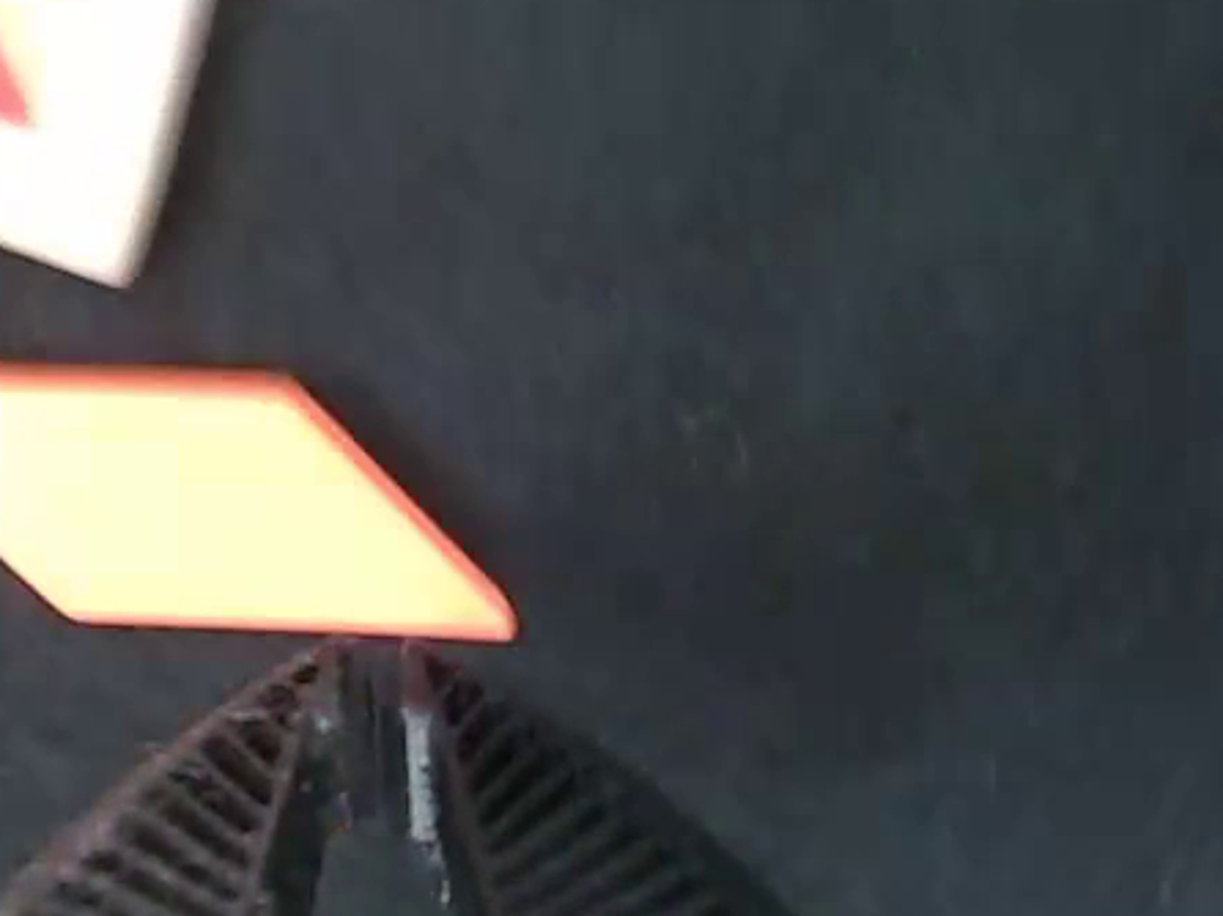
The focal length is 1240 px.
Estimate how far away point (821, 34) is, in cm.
11.9
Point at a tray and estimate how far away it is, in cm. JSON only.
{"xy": [116, 133], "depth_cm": 11.7}
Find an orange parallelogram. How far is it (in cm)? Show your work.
Position in the image: (160, 497)
Opposite edges: (157, 627), (169, 370)
Size in the image = sqrt((169 - 157)^2 + (627 - 370)^2) = 257 px
Actual size: about 2.9 cm
Depth = focal length * actual size / size in the image = 1240 * 2.9 / 257 = 14.0 cm
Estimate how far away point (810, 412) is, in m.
0.13
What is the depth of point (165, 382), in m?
0.13
